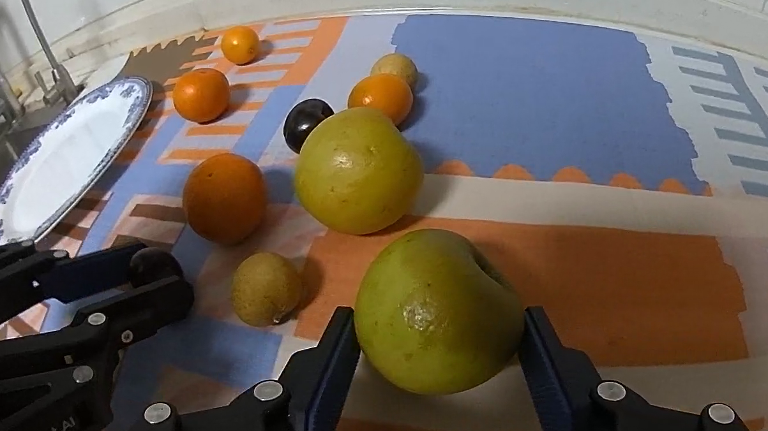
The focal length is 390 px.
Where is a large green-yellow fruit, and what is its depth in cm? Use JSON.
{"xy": [438, 319], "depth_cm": 9.2}
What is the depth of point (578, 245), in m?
0.155
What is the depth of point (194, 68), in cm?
28.8
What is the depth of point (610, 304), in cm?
13.6
